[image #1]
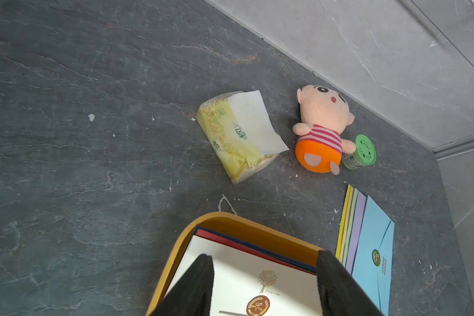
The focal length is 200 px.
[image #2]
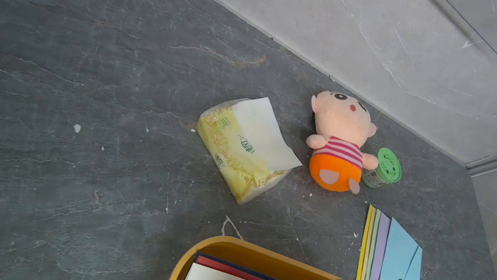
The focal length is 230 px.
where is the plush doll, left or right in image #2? right
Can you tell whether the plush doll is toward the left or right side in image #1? right
